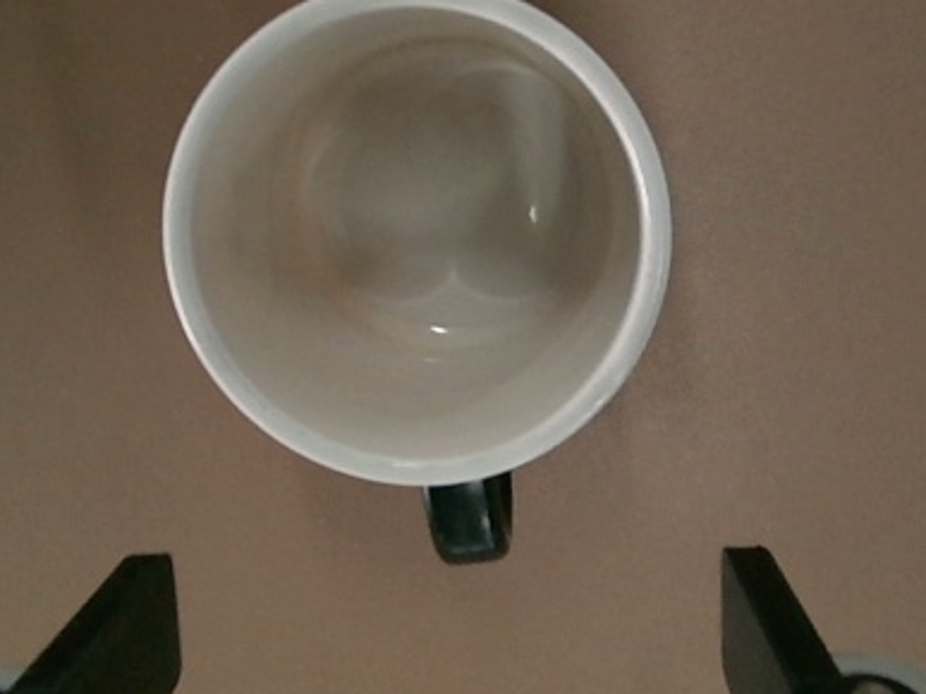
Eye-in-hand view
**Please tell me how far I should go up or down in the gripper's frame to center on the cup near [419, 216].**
2.0 inches up

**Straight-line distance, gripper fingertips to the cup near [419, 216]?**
about 4.4 inches

